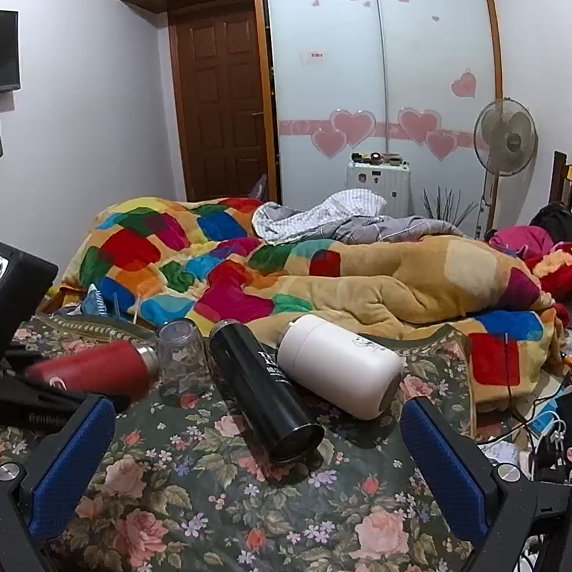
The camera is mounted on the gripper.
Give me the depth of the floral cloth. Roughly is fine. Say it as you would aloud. twenty-seven centimetres
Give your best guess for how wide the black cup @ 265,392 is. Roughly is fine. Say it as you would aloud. six centimetres
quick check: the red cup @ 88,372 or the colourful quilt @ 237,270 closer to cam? the red cup
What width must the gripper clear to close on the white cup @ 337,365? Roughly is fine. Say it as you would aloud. eight centimetres
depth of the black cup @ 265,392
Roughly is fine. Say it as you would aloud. thirty-five centimetres
